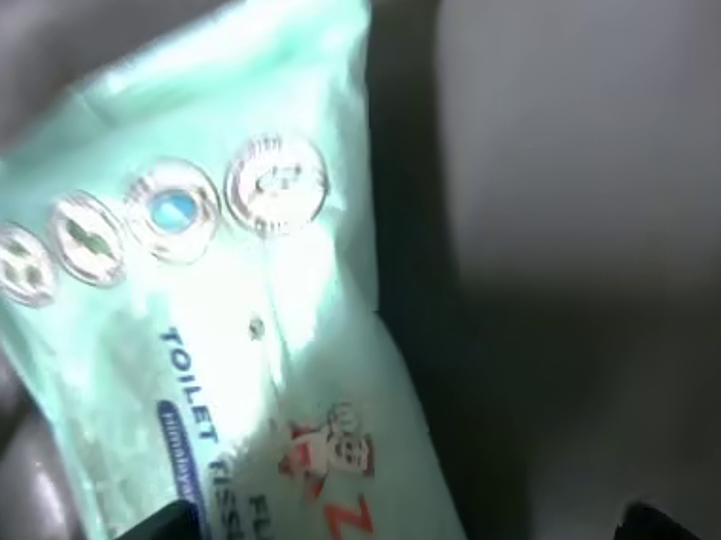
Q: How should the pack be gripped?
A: Gently, so the soft wrapper isn't crushed or torn.
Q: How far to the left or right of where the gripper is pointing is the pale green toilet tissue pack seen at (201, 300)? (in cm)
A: 2.9 cm left or so.
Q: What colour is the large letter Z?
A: The letter Z is red.
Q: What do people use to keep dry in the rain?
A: An umbrella or a raincoat.
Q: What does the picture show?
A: A blurry close-up of a pale green plastic pack of toilet tissue lying on a grey surface, with dark gripper tips at the bottom edge.
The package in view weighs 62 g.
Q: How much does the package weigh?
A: 62 g
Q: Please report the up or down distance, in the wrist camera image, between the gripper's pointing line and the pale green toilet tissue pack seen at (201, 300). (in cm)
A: Around 3.5 cm up, I think.
